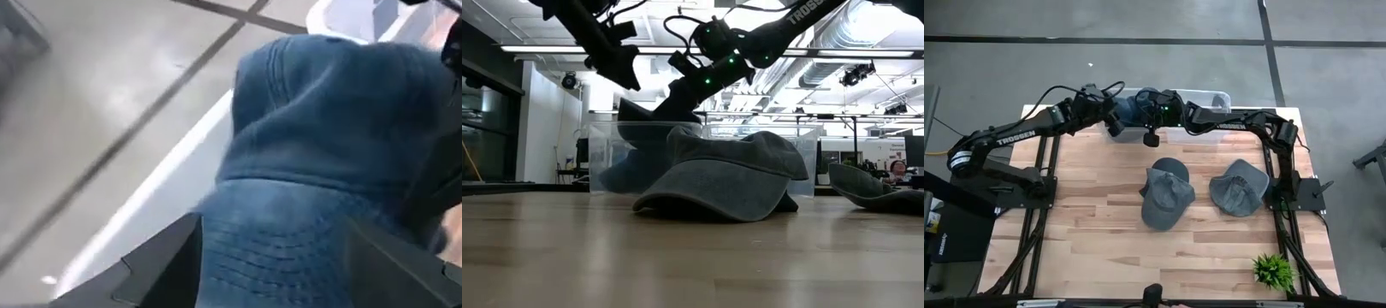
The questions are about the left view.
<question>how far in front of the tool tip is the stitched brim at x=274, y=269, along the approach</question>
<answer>Roughly 33 mm.</answer>
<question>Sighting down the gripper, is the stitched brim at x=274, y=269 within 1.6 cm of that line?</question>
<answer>no</answer>
